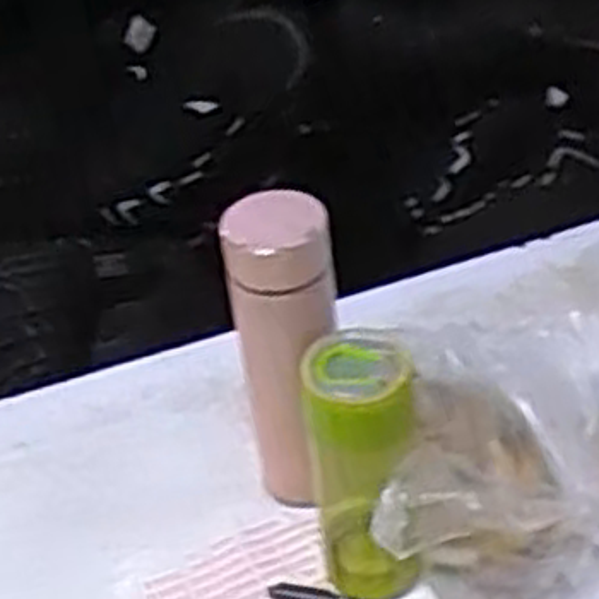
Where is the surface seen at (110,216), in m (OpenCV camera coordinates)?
(-0.278, -0.121, 1.766)

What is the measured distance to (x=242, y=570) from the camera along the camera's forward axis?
82.1cm

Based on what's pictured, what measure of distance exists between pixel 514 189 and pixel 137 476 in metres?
1.13

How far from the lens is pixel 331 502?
83.9 cm

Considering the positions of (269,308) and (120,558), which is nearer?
(269,308)

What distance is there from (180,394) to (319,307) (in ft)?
0.87

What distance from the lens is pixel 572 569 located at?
78.2 centimetres

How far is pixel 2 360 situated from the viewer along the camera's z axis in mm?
1601

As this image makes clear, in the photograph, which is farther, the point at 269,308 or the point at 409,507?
the point at 269,308

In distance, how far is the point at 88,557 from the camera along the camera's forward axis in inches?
33.61

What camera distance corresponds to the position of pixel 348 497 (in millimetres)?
829

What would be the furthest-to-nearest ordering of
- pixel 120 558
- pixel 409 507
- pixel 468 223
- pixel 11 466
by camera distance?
pixel 468 223, pixel 11 466, pixel 120 558, pixel 409 507

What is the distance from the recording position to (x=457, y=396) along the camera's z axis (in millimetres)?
803

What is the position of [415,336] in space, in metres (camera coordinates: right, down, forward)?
(0.091, 0.029, 0.953)

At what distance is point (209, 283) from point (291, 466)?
844 mm

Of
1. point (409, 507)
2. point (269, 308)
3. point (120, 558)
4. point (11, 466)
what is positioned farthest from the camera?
point (11, 466)

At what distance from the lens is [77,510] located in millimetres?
889

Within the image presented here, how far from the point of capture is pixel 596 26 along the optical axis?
1.47 meters

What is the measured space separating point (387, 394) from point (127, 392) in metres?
0.37

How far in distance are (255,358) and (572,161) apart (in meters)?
1.19

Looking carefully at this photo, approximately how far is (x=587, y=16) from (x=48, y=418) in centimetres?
85.0

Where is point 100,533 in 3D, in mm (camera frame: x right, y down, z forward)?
(-145, 170, 868)

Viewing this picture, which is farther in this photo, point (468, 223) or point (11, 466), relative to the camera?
point (468, 223)
